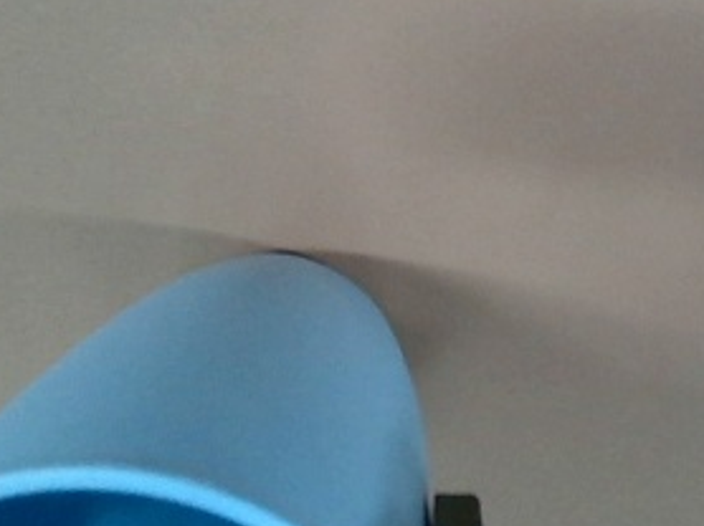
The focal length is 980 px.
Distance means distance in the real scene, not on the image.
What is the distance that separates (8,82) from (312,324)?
87mm

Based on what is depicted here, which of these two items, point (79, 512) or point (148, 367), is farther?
point (79, 512)

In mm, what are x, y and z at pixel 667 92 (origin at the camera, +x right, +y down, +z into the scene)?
(61, -33, 184)

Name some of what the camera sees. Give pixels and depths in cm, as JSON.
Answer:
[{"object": "cup wall", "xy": [186, 448], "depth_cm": 12.4}]

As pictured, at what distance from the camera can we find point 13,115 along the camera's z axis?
8.42 inches

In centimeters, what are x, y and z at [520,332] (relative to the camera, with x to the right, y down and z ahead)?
(3.7, 1.5, 21.2)

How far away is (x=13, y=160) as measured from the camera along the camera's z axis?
0.716 feet

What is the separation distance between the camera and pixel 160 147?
0.690 feet

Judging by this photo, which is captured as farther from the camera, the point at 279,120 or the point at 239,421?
the point at 279,120

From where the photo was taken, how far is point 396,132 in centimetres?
19.8

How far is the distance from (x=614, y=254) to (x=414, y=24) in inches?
2.47

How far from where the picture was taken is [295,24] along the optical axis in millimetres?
193

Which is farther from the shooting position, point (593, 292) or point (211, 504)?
point (593, 292)

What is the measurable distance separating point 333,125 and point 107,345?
0.068m

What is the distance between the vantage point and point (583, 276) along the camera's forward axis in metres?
0.204

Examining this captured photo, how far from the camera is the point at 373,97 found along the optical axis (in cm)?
19.6

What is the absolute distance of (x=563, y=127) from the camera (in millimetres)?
191

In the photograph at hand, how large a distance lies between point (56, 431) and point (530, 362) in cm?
11.4
